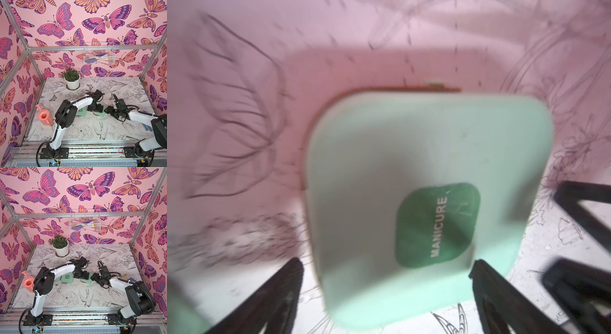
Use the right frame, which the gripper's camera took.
measured depth of the point at [437, 43]	0.08 meters.
d(the point at [536, 219], the point at [366, 299])	0.14 meters.
camera depth of the point at [591, 62]	0.11 meters.
est. distance the point at [371, 286] to the point at [591, 62]	0.17 meters.
the point at [298, 263] ↔ the point at [437, 43] distance	0.12 meters.
